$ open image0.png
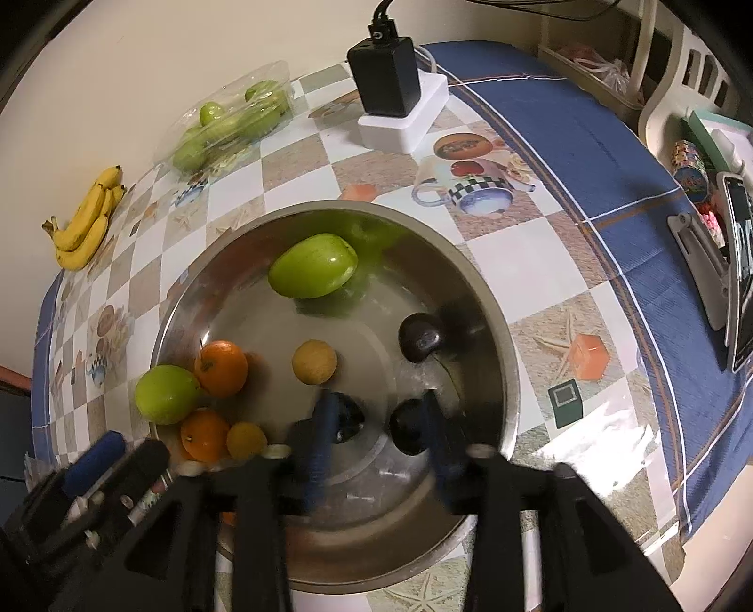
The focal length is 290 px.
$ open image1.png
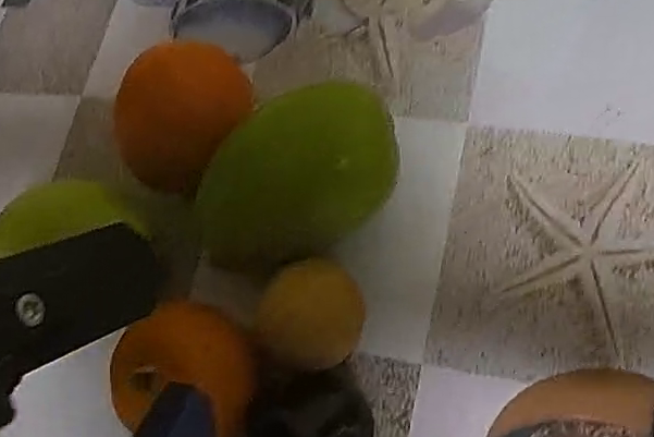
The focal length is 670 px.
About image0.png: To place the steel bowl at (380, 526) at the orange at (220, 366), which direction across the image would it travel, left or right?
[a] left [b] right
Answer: a
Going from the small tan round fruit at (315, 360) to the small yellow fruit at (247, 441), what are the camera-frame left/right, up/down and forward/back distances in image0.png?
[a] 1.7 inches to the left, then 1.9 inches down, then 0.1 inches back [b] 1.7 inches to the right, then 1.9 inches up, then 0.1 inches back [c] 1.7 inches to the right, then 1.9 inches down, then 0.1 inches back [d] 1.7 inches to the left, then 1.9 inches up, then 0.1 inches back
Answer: a
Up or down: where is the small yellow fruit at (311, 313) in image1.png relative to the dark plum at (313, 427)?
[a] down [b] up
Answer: b
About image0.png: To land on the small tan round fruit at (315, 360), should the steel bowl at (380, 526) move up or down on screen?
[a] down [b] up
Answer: b
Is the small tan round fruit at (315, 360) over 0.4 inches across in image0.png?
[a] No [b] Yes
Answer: b
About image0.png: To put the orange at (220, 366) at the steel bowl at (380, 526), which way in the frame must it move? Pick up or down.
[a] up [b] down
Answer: b
